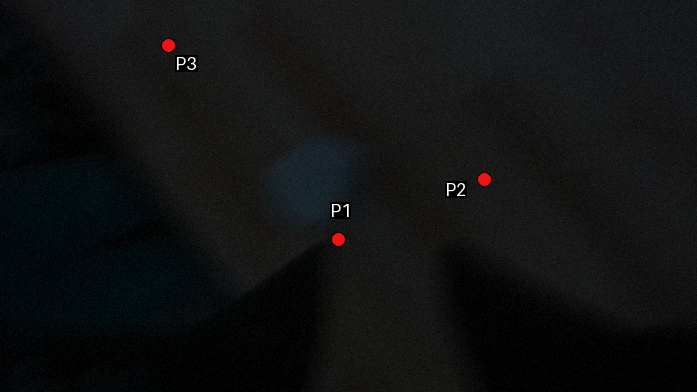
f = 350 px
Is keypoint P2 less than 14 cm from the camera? No.
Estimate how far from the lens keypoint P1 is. Roughly 26.4 cm.
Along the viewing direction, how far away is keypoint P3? Roughly 28.2 cm.
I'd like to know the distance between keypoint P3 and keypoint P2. Roughly 26.5 cm.
